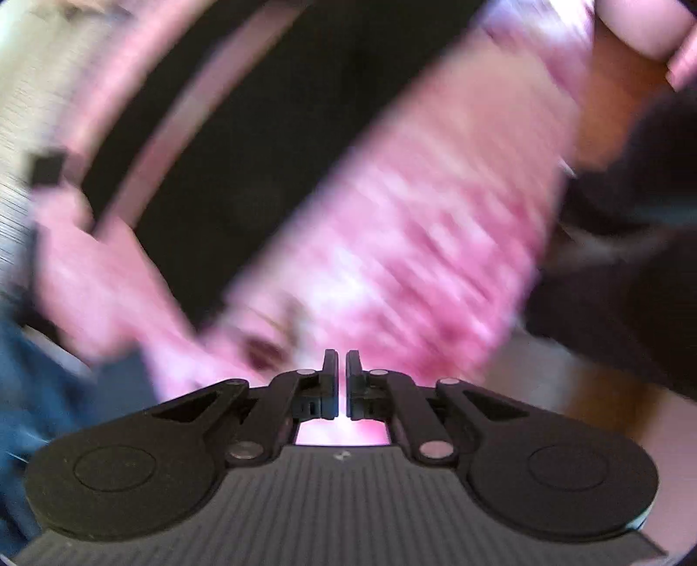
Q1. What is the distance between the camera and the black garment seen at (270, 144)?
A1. 25.3 cm

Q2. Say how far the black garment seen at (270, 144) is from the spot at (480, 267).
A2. 19.5 cm

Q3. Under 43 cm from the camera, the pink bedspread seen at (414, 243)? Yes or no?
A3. yes

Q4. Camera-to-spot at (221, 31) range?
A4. 29.7 cm

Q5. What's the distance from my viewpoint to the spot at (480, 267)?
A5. 21.0 cm

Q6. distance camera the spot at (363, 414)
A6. 10.6 cm

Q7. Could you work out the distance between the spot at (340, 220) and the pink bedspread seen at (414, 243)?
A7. 5.7 cm

